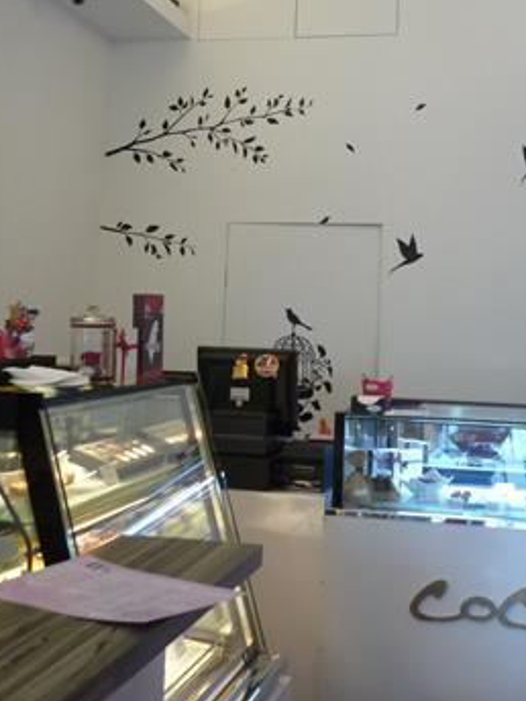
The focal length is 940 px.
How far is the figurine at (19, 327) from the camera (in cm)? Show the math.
Opposite edges: (23, 304), (15, 358)
Real size ≈ 17.1 cm
Size in pixels = √((23 − 15)² + (358 − 304)²) = 55 px
Distance from the camera = focal length × real size / size in pixels = 940 × 17.1 / 55 = 292.3 cm
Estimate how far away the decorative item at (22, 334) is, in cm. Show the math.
Opposite edges: (23, 304), (15, 358)
Real size ≈ 16.9 cm
Size in pixels = √((23 − 15)² + (358 − 304)²) = 55 px
Distance from the camera = focal length × real size / size in pixels = 940 × 16.9 / 55 = 288.8 cm
